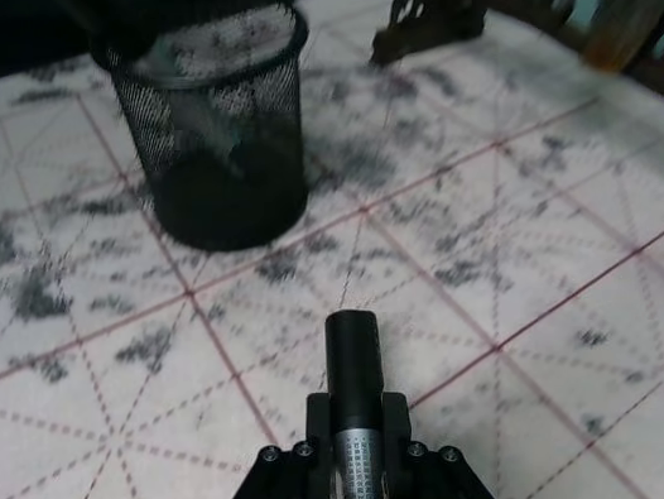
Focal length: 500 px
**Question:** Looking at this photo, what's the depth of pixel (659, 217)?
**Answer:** 26.4 cm

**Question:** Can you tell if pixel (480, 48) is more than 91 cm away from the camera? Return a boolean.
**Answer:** False

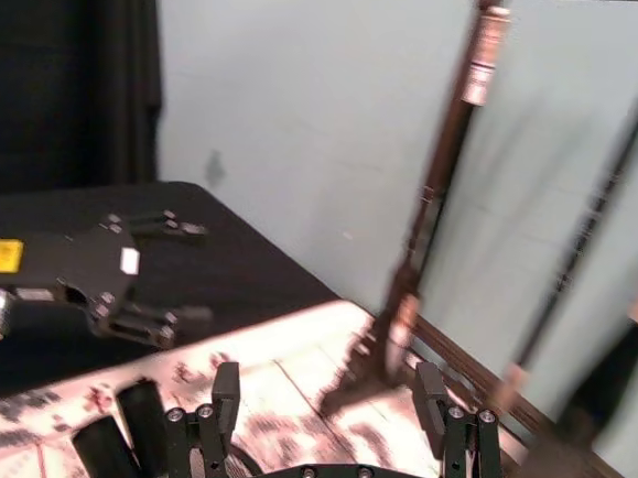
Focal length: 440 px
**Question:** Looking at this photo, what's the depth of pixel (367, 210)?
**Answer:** 49.9 cm

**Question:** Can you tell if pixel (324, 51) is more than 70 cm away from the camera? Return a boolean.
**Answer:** False

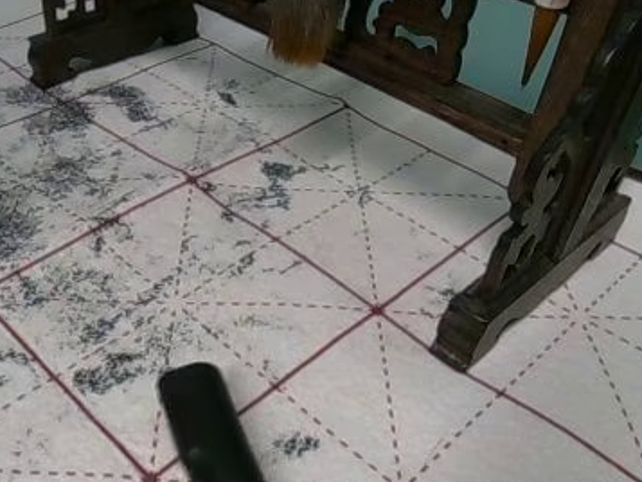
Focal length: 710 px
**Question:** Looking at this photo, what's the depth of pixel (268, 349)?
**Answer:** 23.0 cm

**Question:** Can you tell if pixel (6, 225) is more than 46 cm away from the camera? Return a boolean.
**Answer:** False

